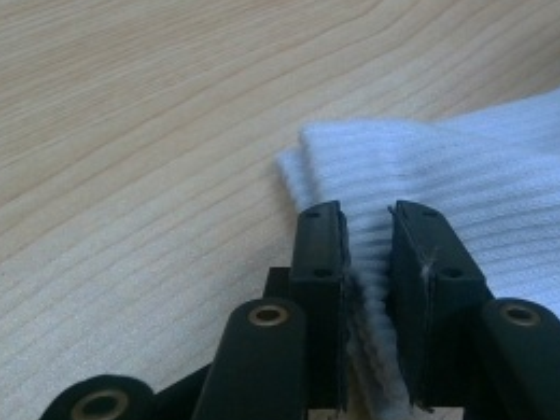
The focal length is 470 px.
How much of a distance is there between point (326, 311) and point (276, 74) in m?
0.098

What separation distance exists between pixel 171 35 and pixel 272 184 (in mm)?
68

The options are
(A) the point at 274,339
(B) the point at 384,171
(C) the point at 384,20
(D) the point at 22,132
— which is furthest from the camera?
(C) the point at 384,20

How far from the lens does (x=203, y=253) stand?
12.1cm

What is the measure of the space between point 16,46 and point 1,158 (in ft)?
0.147

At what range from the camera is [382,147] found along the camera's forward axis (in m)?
0.112

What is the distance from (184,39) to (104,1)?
35mm

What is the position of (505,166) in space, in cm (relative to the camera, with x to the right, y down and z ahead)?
(5.3, -1.0, 10.6)

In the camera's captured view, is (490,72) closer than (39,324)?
No

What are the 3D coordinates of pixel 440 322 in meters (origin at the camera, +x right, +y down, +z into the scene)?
(0.026, 0.018, 0.072)

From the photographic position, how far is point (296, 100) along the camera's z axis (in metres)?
0.145

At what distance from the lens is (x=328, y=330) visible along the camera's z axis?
7.4 cm

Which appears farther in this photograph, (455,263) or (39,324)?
(39,324)

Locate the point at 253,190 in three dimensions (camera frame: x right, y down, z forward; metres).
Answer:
(-0.007, -0.005, 0.130)

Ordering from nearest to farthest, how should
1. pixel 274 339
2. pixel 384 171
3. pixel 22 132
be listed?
pixel 274 339, pixel 384 171, pixel 22 132

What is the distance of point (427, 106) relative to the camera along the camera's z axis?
0.142 metres

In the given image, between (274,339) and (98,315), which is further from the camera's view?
(98,315)

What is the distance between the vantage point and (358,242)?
100mm

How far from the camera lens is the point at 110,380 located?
6.4cm

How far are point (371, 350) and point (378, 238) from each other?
2.4cm

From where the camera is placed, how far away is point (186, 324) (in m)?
0.112

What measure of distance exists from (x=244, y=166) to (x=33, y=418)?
7.8cm

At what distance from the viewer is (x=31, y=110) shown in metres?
0.145
